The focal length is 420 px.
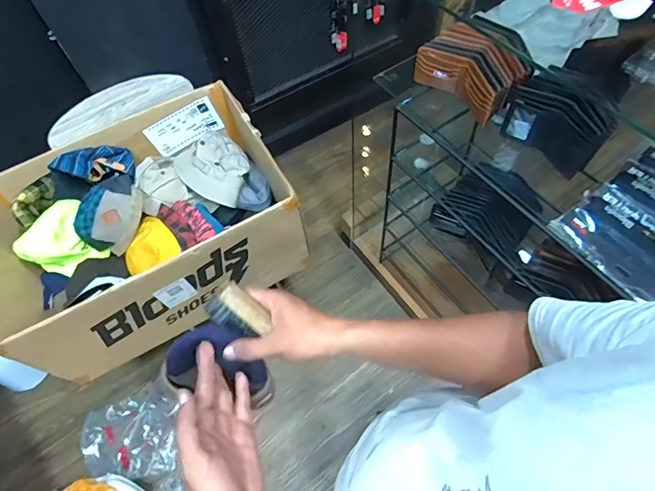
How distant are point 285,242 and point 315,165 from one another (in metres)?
1.027

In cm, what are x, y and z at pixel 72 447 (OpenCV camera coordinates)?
(-84.7, 66.0, 143.7)

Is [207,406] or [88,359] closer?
[207,406]

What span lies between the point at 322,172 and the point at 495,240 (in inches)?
42.96

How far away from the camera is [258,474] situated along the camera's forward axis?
415mm

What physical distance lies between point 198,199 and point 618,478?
105.7 cm

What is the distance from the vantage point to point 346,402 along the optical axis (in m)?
1.465

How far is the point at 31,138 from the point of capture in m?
1.191

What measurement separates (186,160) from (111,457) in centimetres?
101.7

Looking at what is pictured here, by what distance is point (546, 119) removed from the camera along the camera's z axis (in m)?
0.778

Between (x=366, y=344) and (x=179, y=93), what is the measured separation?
101.4 cm

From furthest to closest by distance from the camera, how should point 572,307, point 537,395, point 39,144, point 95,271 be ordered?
1. point 39,144
2. point 95,271
3. point 572,307
4. point 537,395

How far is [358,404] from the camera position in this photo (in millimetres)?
1451

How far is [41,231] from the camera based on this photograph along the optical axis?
3.395ft

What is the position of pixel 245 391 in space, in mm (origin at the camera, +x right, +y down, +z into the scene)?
(-92, 159, 478)

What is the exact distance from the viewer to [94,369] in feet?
3.535

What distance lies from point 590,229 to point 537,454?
0.599 meters

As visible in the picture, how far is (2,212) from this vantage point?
1.083 metres

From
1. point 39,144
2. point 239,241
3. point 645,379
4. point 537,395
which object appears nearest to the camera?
point 645,379

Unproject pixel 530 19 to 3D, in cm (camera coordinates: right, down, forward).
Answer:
(88.4, -99.1, 178.9)

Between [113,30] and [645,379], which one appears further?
[113,30]

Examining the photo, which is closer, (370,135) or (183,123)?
(183,123)

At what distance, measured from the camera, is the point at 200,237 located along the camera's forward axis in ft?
3.445
